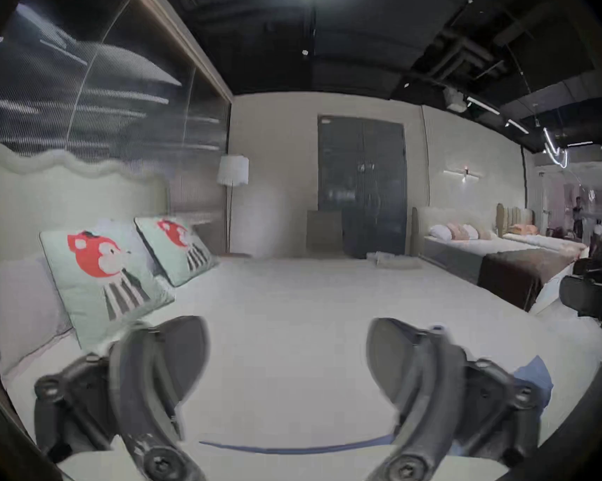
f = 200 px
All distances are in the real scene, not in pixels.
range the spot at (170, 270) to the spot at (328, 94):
3.24 meters
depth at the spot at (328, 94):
2.61 meters
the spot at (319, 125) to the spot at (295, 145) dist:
0.52 meters
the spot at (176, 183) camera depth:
1.55 meters
